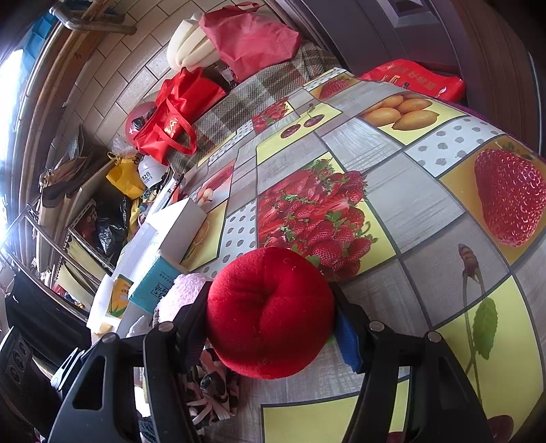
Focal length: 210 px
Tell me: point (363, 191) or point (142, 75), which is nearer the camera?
point (363, 191)
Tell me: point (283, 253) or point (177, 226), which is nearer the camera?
point (283, 253)
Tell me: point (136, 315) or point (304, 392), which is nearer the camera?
point (304, 392)
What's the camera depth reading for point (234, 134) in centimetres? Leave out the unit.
53.1
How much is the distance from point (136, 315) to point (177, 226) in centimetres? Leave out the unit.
13.9
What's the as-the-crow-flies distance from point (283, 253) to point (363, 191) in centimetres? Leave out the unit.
9.2
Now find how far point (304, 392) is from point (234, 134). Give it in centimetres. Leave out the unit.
57.7
